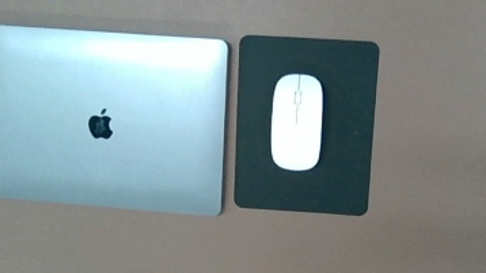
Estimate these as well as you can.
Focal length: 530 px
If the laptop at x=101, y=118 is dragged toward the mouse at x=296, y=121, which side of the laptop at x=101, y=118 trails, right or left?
left
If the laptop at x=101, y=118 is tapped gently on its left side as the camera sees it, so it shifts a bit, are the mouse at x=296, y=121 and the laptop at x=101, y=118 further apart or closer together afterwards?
closer together
